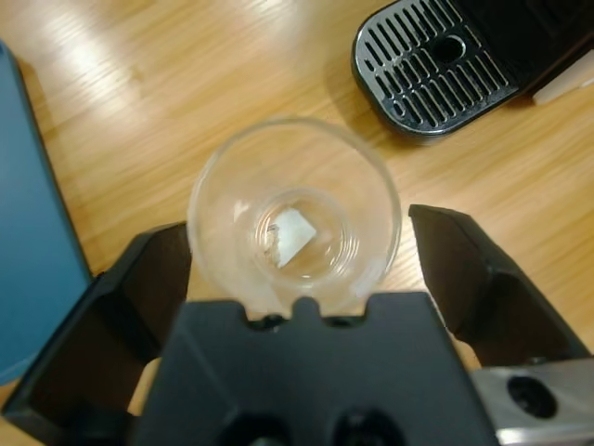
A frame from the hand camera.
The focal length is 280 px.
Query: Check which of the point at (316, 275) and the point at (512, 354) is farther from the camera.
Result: The farther one is the point at (316, 275).
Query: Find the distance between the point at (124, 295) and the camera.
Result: 2.9 in or so.
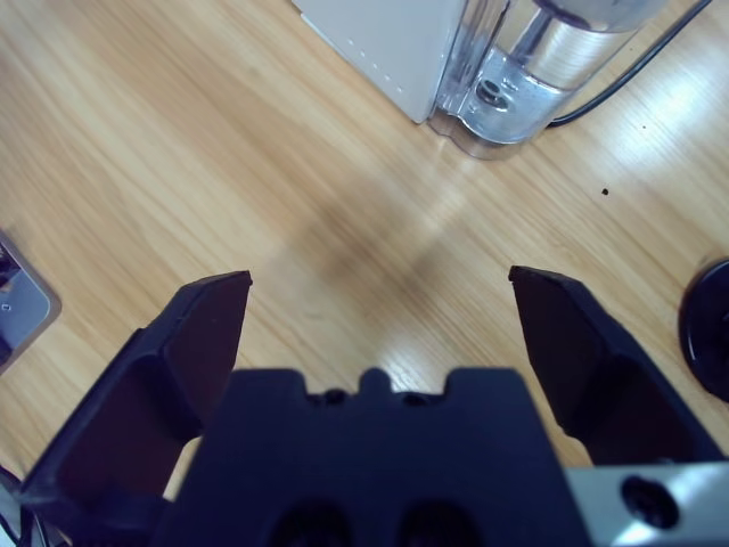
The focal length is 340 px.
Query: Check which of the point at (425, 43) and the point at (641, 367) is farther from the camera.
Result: The farther one is the point at (425, 43).
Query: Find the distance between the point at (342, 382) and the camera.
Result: 9.2 in or so.
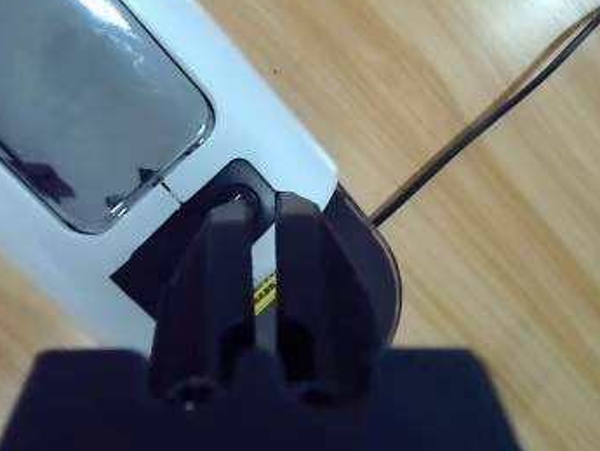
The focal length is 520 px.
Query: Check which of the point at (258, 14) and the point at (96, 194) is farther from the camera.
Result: The farther one is the point at (258, 14).
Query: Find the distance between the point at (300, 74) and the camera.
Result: 14.3 in or so.
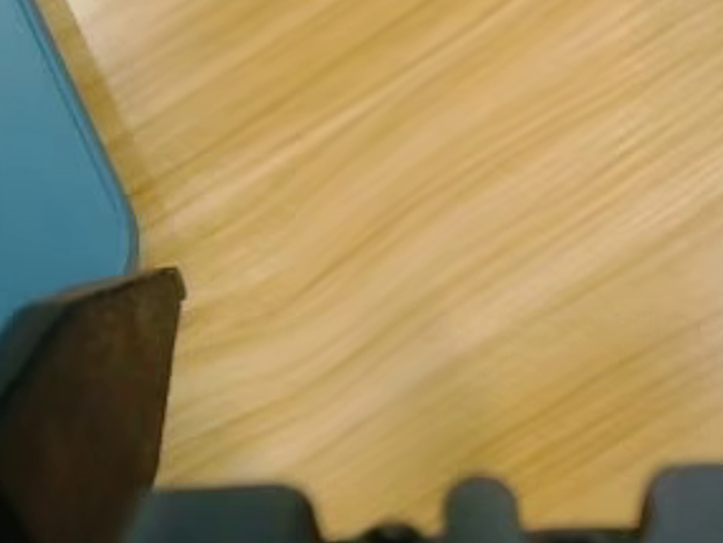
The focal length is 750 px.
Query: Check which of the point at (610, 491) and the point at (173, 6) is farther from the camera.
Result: The farther one is the point at (173, 6).
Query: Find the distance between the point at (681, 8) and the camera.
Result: 9.4 in or so.
